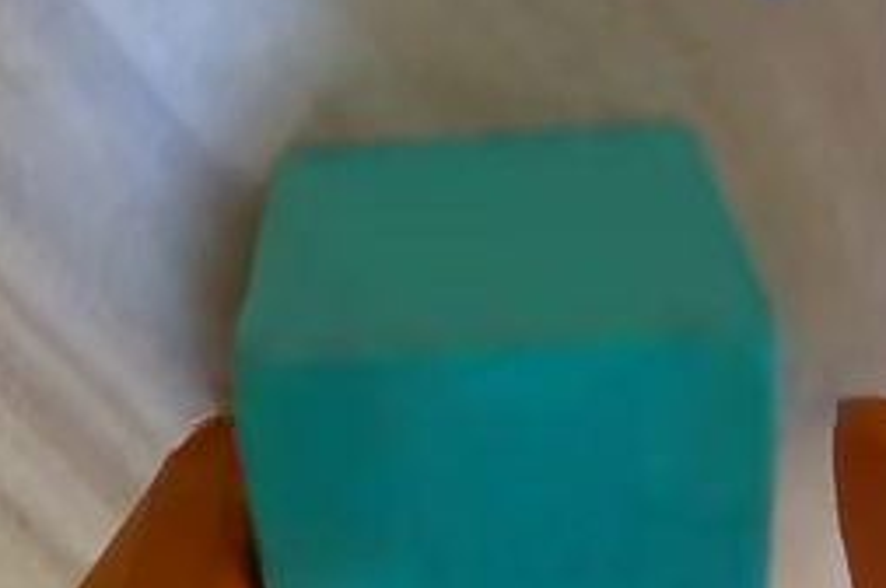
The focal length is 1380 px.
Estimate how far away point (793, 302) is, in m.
0.14
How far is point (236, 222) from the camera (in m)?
0.14
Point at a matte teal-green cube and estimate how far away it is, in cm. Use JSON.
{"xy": [506, 337], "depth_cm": 10.0}
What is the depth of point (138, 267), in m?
0.14
